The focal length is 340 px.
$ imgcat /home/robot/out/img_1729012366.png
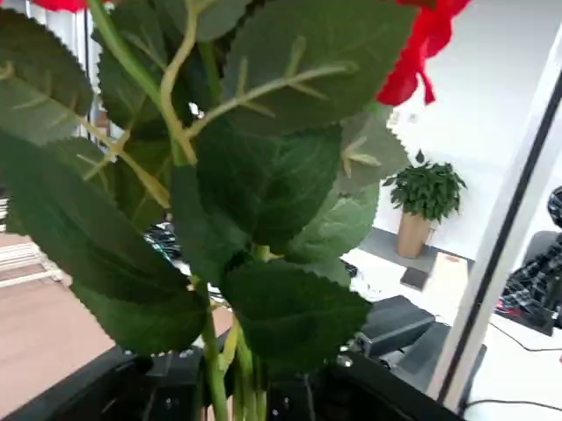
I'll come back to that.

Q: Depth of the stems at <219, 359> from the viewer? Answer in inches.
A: 4.0
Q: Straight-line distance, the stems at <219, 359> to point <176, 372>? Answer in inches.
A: 0.6
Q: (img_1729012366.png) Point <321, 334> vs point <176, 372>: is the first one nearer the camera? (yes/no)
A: Yes.
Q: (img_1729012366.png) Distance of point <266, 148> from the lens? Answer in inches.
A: 2.6
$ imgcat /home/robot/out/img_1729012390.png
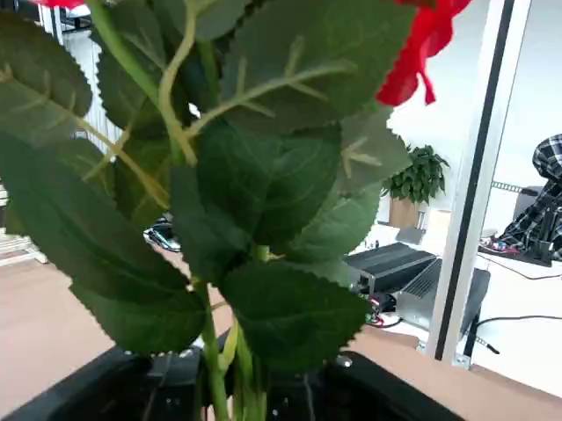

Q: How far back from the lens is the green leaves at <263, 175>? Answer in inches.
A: 2.7
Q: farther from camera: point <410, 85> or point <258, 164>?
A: point <410, 85>
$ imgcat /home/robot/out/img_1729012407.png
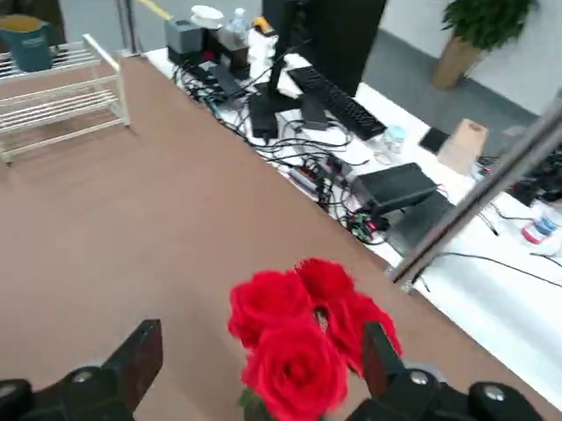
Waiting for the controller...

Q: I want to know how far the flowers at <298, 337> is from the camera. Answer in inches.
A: 12.5
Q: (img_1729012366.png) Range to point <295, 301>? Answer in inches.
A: 2.6
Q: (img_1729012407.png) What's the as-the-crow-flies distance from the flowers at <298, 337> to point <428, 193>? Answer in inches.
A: 32.3
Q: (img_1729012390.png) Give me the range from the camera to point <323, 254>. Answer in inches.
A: 3.5
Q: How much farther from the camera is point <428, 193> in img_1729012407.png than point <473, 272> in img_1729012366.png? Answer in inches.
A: 22.0
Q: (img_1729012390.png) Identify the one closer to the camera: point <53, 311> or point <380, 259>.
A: point <53, 311>
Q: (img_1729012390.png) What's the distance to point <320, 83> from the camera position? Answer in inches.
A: 2.4
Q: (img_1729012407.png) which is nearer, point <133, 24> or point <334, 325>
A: point <334, 325>
